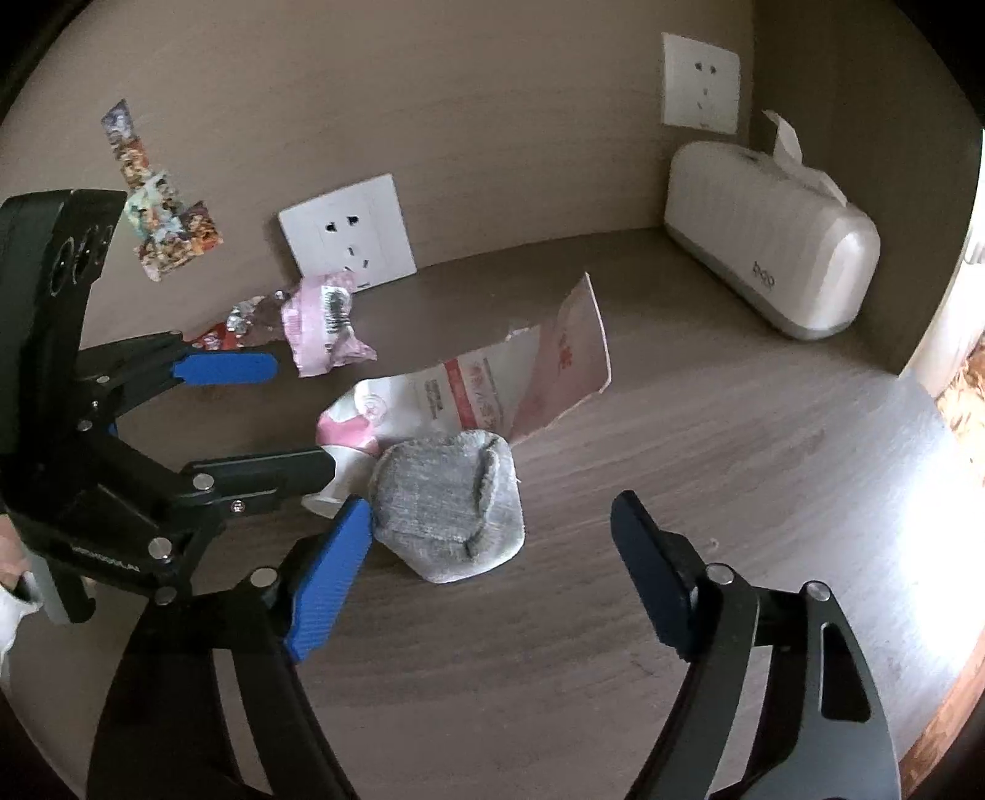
What's the actual width across the grey sock at (x=446, y=498) (inches)? No need to be exact. Tell me briefly.
Something like 2 in.

Which is nearer in depth, the white wall socket at (x=350, y=229) or the grey sock at (x=446, y=498)? Tell me briefly.
Looks like the grey sock.

